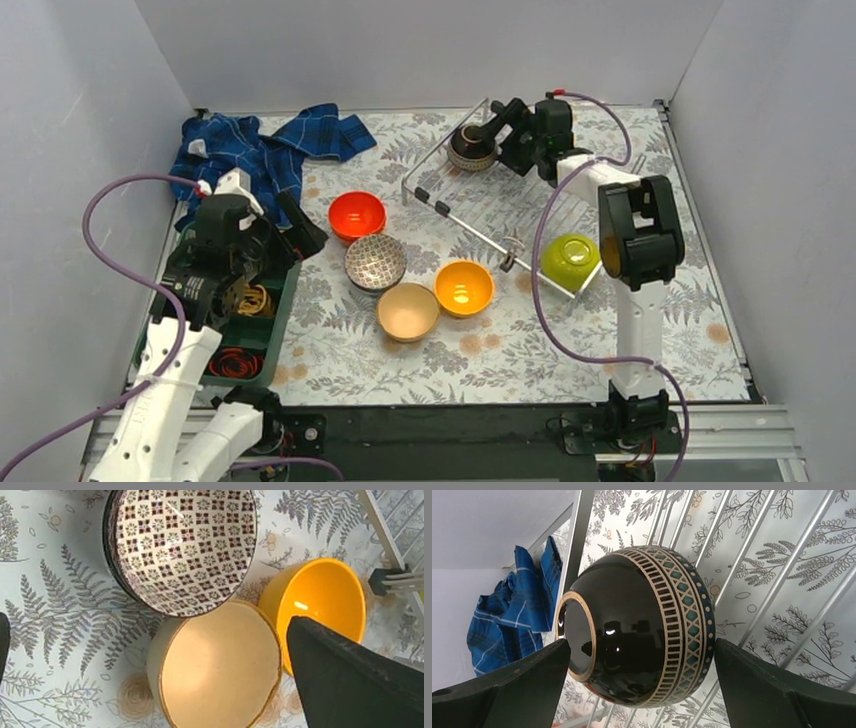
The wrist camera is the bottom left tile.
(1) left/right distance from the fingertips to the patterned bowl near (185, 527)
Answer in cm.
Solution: 2.7cm right
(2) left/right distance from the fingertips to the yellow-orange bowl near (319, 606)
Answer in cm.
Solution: 15.9cm right
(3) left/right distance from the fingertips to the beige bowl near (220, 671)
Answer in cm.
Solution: 6.1cm right
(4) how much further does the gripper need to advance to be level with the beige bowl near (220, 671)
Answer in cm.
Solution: About 11.3cm
